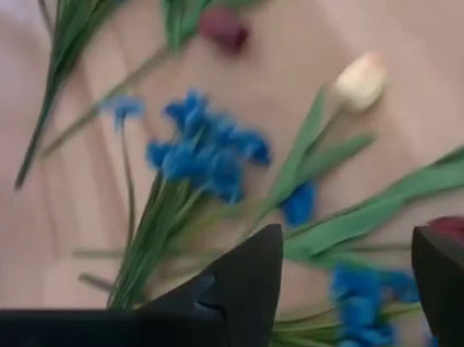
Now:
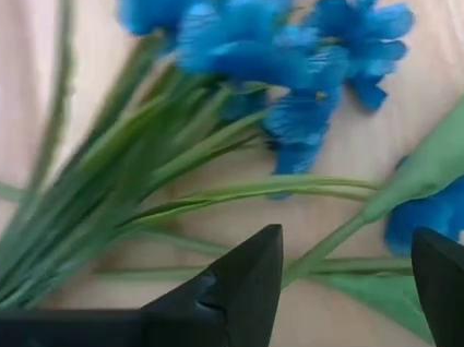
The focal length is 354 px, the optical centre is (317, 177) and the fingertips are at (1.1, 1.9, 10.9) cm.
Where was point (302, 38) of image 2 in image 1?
[211, 150]
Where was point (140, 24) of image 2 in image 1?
[156, 165]
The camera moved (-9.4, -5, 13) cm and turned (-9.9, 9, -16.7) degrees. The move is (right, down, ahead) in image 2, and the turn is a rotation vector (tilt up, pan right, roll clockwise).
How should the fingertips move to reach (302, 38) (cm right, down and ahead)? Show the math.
In image 1: (211, 150)
Lens distortion: small
Without the rotation = (211, 150) rotated by (9.9, -9, 16.7) degrees = (165, 43)
Shift in x = 165 - 302 = -137 px
Pixels from centre = 165 - 317 = -152 px
Depth = (focal length * move right - pixels from centre * move ahead) / shift = (354 * (-9.4) - (-152) * 13) / (-137) = (-3327.6 - (-1976)) / (-137) = -1351.6 / (-137) = 9.9 cm
Right of the camera = (x - centre x) * depth / focal length = (302 - 317) * 9.9 / 354 = -0.4 cm
Down from the camera = (y - centre y) * depth / focal length = (38 - 177) * 9.9 / 354 = -3.9 cm
From the fingertips = (right, down, depth) - fingertips = (-0.4, -3.9, 9.9) - (1.1, 1.9, 10.9) = (-1.5, -5.8, -1.0) cm
If I closed now, would that point be between the fingertips? no
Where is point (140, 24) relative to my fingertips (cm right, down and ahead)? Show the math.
In image 1: (156, 165)
Lens distortion: small
Without the rotation = (156, 165) rotated by (9.9, -9, 16.7) degrees = (98, 39)
Shift in x = 98 - 140 = -42 px
Pixels from centre = 98 - 317 = -219 px
Depth = (focal length * move right - pixels from centre * move ahead) / shift = (354 * (-9.4) - (-219) * 13) / (-42) = (-3327.6 - (-2847)) / (-42) = -480.6 / (-42) = 11.4 cm
Right of the camera = (x - centre x) * depth / focal length = (140 - 317) * 11.4 / 354 = -5.7 cm
Down from the camera = (y - centre y) * depth / focal length = (24 - 177) * 11.4 / 354 = -4.9 cm
From the fingertips = (right, down, depth) - fingertips = (-5.7, -4.9, 11.4) - (1.1, 1.9, 10.9) = (-6.8, -6.8, 0.5) cm
If I closed now, would that point be between the fingertips? no
